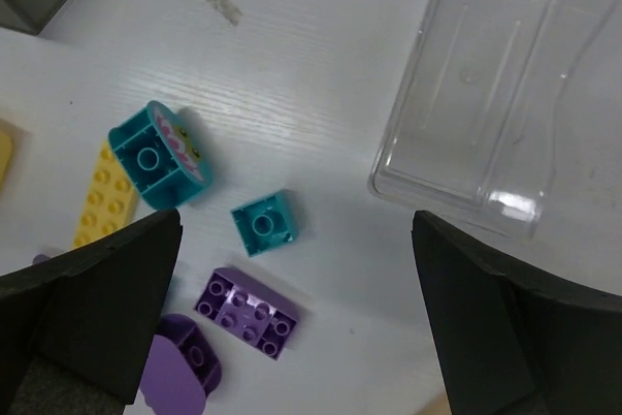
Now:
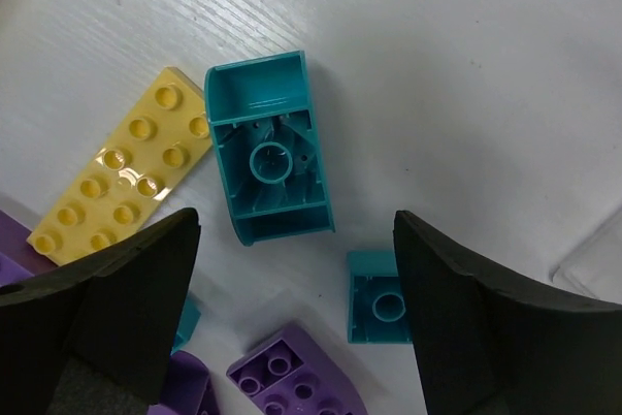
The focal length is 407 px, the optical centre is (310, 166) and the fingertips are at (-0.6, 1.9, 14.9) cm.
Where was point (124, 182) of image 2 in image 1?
[102, 210]
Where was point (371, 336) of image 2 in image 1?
[261, 248]
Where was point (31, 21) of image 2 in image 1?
[39, 146]
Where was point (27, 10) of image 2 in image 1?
[36, 142]
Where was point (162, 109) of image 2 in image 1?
[107, 162]
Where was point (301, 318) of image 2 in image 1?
[234, 263]
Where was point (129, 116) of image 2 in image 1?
[93, 172]
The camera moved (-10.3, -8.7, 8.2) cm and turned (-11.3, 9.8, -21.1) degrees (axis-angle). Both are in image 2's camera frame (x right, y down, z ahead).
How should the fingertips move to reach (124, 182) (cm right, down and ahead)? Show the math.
In image 1: (102, 210)
Lens distortion: small
With the camera's turn undone = (102, 210) rotated by (11.3, -9.8, 21.1) degrees = (15, 29)
Parallax in y = 29 - 182 = -153 px
Pixels from centre = 29 - 166 = -137 px
Depth = (focal length · move down - pixels from centre · move ahead) / parallax = (407 · (-8.7) - (-137) · 8.2) / (-153) = (-3540.9 - (-1123.4)) / (-153) = -2417.5 / (-153) = 15.8 cm
Right of the camera = (x - centre x) · depth / focal length = (124 - 310) · 15.8 / 407 = -7.2 cm
Down from the camera = (y - centre y) · depth / focal length = (182 - 166) · 15.8 / 407 = 0.6 cm
From the fingertips = (right, down, depth) - fingertips = (-7.2, 0.6, 15.8) - (-0.6, 1.9, 14.9) = (-6.6, -1.3, 0.9) cm
Between the fingers? no
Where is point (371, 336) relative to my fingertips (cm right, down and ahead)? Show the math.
In image 1: (261, 248)
Lens distortion: small
With the camera's turn undone = (261, 248) rotated by (11.3, -9.8, 21.1) degrees = (178, 133)
Parallax in y = 133 - 336 = -203 px
Pixels from centre = 133 - 166 = -33 px
Depth = (focal length · move down - pixels from centre · move ahead) / parallax = (407 · (-8.7) - (-33) · 8.2) / (-203) = (-3540.9 - (-270.6)) / (-203) = -3270.3 / (-203) = 16.1 cm
Right of the camera = (x - centre x) · depth / focal length = (371 - 310) · 16.1 / 407 = 2.4 cm
Down from the camera = (y - centre y) · depth / focal length = (336 - 166) · 16.1 / 407 = 6.7 cm
From the fingertips = (right, down, depth) - fingertips = (2.4, 6.7, 16.1) - (-0.6, 1.9, 14.9) = (3.0, 4.8, 1.2) cm
Between the fingers? no
